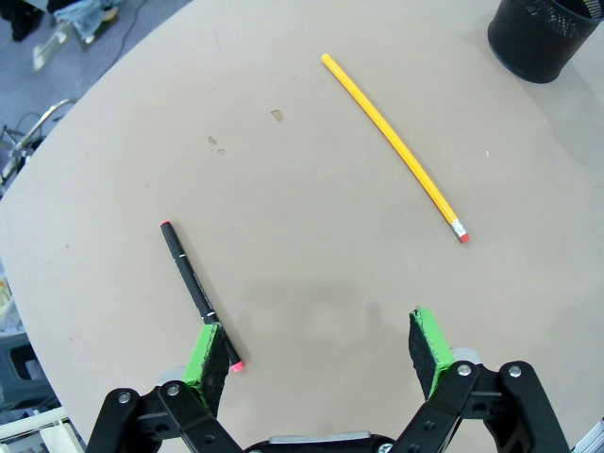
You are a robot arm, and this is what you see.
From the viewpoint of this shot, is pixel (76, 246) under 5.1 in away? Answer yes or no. no
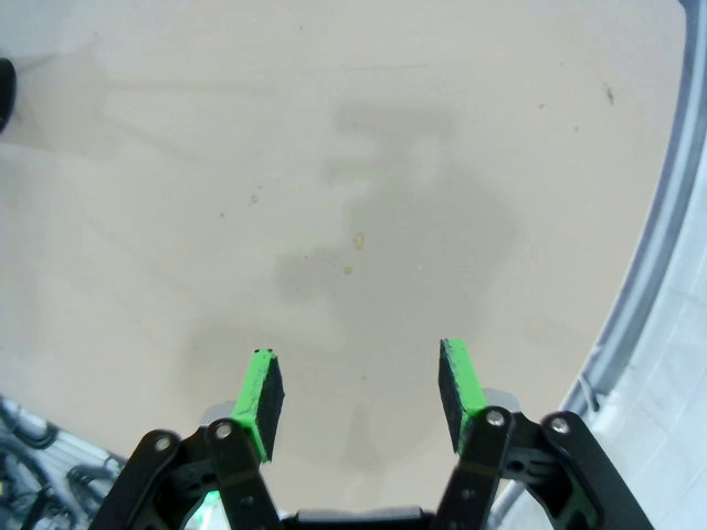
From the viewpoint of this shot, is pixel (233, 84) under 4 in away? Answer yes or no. no
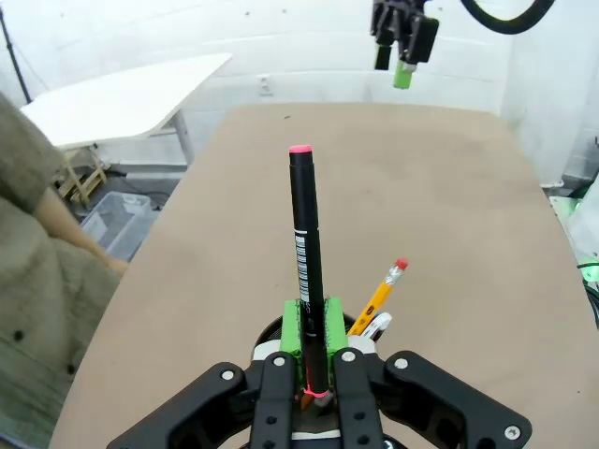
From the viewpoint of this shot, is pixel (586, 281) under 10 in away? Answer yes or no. no
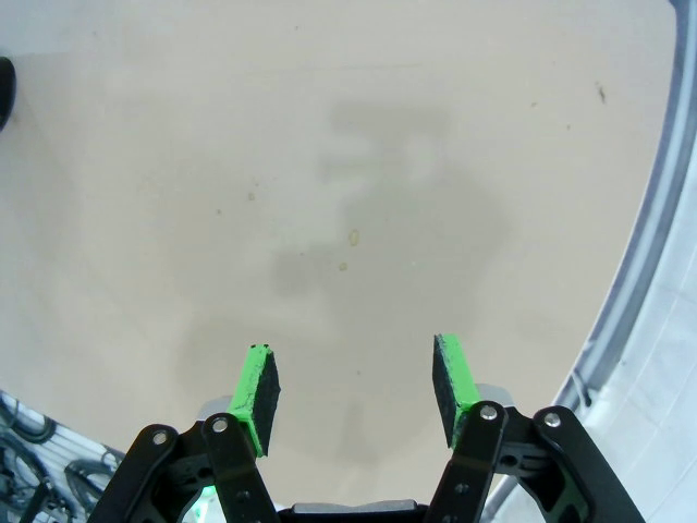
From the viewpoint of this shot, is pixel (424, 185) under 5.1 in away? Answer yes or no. no
